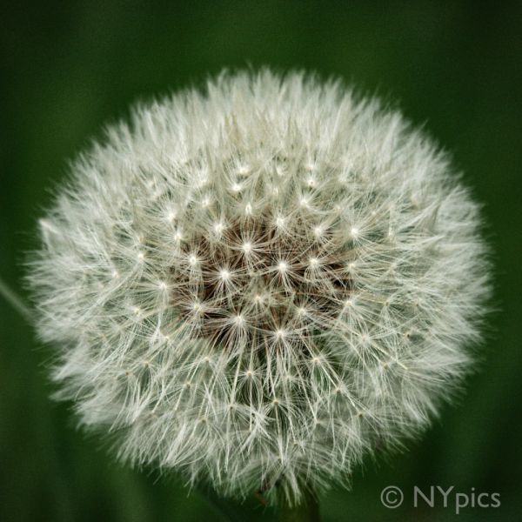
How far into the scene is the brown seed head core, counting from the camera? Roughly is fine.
96 mm
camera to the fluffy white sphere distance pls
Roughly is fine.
96 mm
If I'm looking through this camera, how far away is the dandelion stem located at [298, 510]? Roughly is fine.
103 mm
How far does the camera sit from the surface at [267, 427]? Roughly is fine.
98 mm
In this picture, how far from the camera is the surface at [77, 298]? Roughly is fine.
104 mm
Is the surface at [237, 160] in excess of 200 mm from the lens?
no
